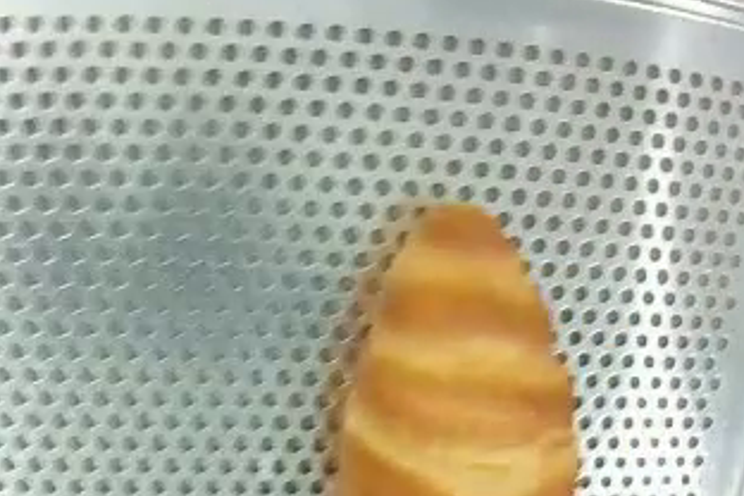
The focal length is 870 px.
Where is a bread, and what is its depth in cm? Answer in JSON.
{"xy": [459, 444], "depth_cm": 21.4}
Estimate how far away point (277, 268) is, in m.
0.243
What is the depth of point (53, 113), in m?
0.224
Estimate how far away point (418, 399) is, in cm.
21.7
